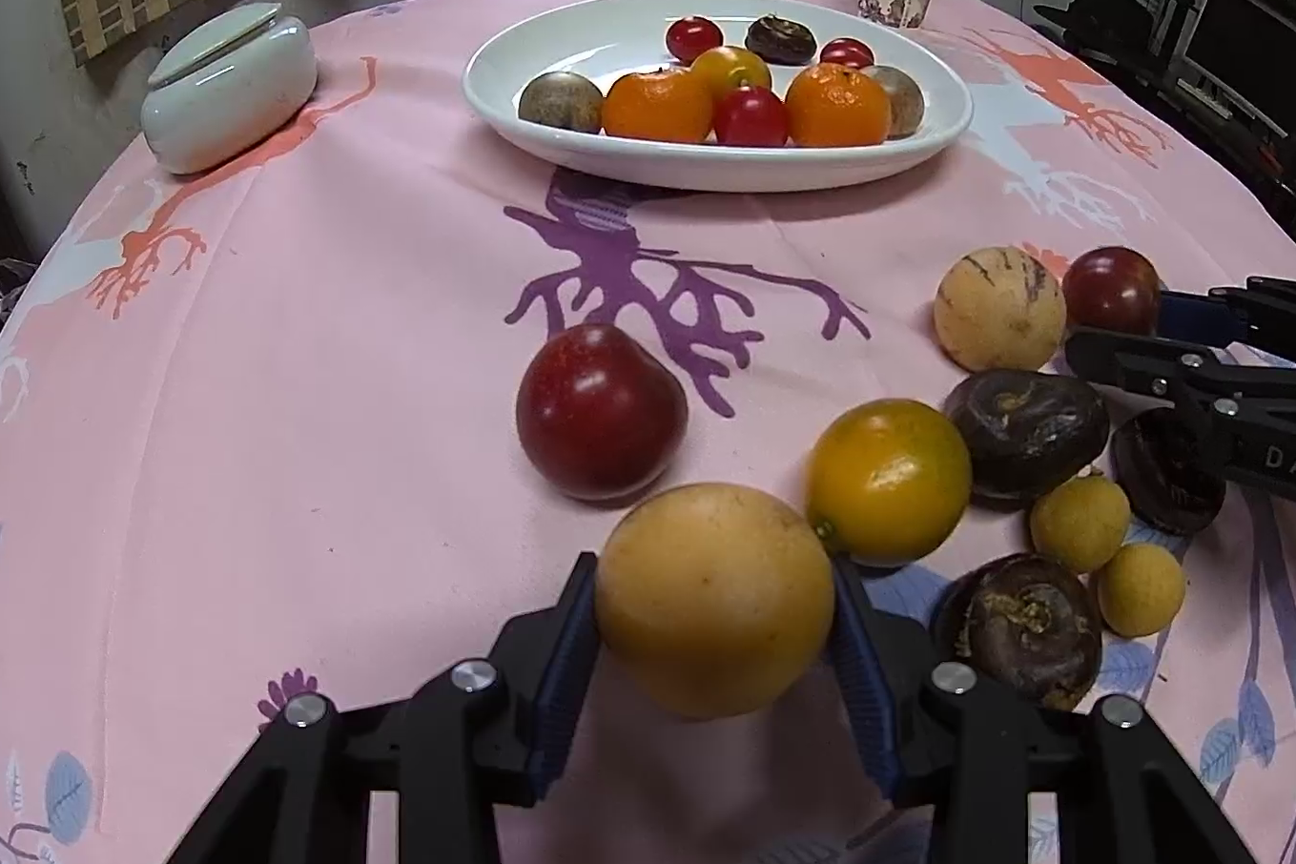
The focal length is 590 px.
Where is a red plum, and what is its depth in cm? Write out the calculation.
Position in the image: (600, 412)
Edge pixels: (532, 359), (661, 472)
Span in pixels = √((661 − 532)² + (472 − 359)²) = 171 px
Actual span ≈ 3.9 cm
Distance from the camera = focal length × actual span / span in pixels = 590 × 3.9 / 171 = 13.5 cm
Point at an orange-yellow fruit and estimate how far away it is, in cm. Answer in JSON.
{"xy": [889, 479], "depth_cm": 11.6}
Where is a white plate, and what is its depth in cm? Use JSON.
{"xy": [712, 178], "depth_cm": 19.4}
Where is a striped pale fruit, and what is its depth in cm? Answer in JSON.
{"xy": [998, 307], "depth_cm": 15.1}
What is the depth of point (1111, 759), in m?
0.053
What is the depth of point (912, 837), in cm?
9.8
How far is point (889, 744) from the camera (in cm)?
6.9
